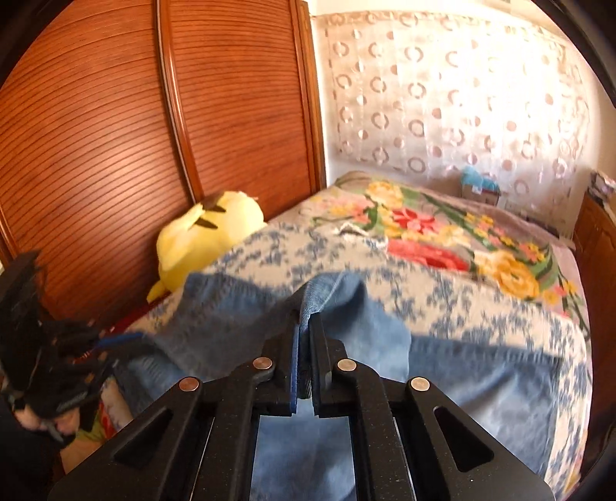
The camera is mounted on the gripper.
Prompt: Which one's nearer, pixel <167, 276> or pixel <424, 89>?
Response: Pixel <167, 276>

Prompt: What distance separates pixel <258, 289> from the camera in mm? No need to be exact. Spell it out.
Response: Two hundred eighty-three millimetres

Prompt: What's the as-the-crow-flies distance from pixel <116, 188> to pixel <258, 289> in mm? No need to be exact. Spell it out.
Response: Six hundred forty-six millimetres

Prompt: Nearer to camera: pixel <350, 217>, or pixel <387, 79>?
Response: Pixel <350, 217>

Prompt: How far from pixel <387, 79> is pixel <249, 395> in mm? No need to be exact. Spell it out.
Response: Two thousand eighty-four millimetres

Prompt: the depth at pixel <116, 188> in mm? No need to be exact. Spell it out.
Response: Five hundred fifty-two millimetres

Prompt: Please report the distance between the lens and pixel <249, 395>. Use mm. No need to be exact. Spell it out.
Response: Sixty-three millimetres

Prompt: Find the real distance, not the image one, between pixel <424, 89> and pixel <167, 276>. Use mm. No need to be exact. Spell it out.
Response: One thousand nine hundred eighty millimetres

